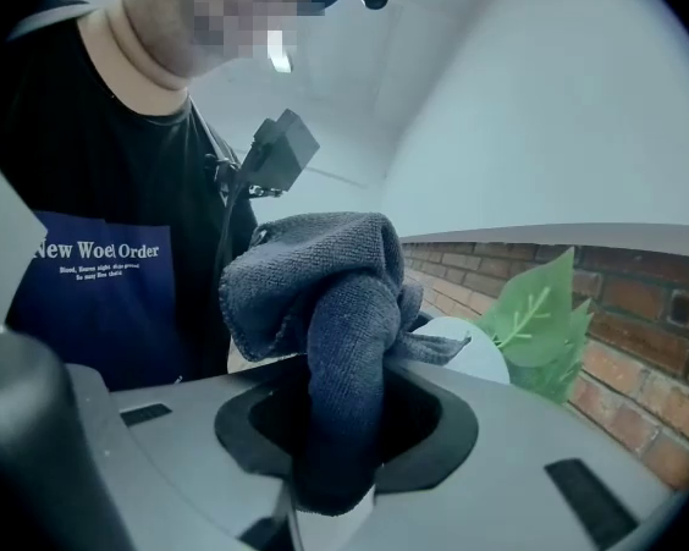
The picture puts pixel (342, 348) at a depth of 74 mm.
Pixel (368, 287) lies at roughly 79 mm from the camera.
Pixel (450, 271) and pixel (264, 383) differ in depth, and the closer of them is pixel (264, 383).
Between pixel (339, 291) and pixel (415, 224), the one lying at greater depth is pixel (415, 224).
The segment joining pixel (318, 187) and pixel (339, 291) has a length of 2478 mm.
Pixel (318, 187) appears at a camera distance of 2244 mm.
